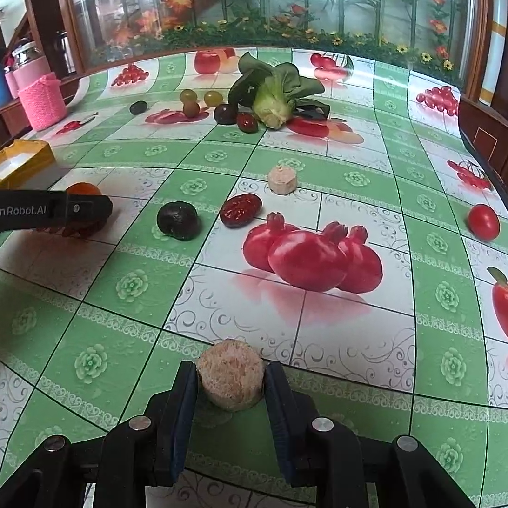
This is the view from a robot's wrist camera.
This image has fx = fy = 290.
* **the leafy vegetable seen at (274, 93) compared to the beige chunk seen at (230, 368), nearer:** the beige chunk
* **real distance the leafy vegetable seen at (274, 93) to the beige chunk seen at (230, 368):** 29.0 centimetres
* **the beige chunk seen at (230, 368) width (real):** 2.6 centimetres
